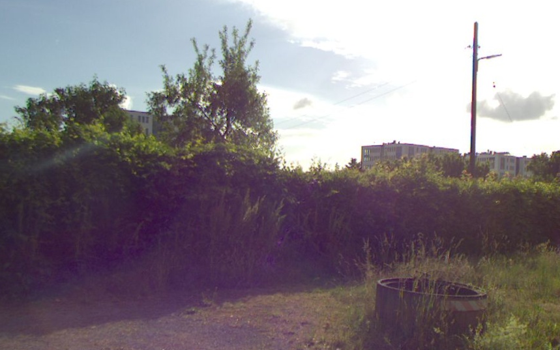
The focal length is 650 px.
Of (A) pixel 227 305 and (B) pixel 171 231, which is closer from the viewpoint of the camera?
(A) pixel 227 305

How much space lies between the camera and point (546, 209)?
1827cm

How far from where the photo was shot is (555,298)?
9444 millimetres

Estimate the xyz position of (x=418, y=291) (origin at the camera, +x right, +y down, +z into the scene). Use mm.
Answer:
(1599, 1303, 7413)

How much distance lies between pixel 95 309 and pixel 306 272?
4.26 metres

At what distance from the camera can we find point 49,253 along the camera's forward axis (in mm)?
9088

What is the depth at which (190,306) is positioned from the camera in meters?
7.63

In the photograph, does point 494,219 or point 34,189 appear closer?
point 34,189

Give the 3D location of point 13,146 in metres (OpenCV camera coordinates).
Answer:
(-3.52, -0.35, 8.61)

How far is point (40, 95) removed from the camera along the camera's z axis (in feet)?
64.6

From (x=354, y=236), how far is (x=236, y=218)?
3.23 metres

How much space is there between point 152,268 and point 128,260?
0.37 metres

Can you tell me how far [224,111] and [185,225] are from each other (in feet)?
24.9

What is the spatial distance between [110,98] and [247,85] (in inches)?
227

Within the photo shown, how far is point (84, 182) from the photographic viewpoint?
30.3ft

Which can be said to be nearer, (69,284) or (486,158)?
(69,284)

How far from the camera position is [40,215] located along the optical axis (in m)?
8.63

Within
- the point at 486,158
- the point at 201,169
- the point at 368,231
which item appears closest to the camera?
the point at 201,169

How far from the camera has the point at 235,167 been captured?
11035 mm

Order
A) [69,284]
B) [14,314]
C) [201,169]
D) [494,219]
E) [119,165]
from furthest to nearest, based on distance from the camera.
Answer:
[494,219]
[201,169]
[119,165]
[69,284]
[14,314]

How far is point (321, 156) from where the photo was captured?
42.5 ft

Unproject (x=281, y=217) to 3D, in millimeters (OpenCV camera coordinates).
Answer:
(27, 720, 11312)

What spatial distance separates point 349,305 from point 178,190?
402 cm
